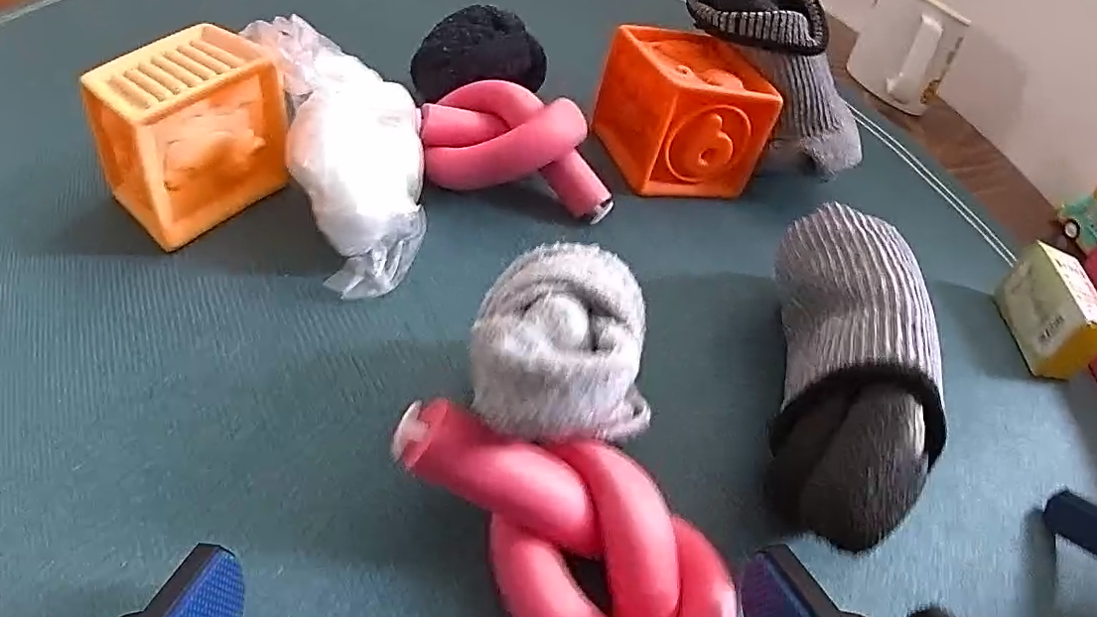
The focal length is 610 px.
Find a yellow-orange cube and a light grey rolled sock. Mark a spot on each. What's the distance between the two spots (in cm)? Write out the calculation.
Yellow-orange cube: pixel (185, 130), depth ≈ 15.8 cm
Light grey rolled sock: pixel (556, 339), depth ≈ 11.0 cm
Gap in the image plane ≈ 12.4 cm
Depth gap = 15.8 - 11.0 = 4.8 cm
Straight-line distance = sqrt(gap in the image plane^2 + depth gap^2) = sqrt(12.4^2 + 4.8^2) = 13.3 cm
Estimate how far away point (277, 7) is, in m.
0.307
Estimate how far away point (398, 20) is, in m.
0.303
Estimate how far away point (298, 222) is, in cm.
19.4
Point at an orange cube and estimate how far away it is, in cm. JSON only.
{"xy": [686, 121], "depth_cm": 19.9}
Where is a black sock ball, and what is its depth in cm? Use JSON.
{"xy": [478, 52], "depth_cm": 20.6}
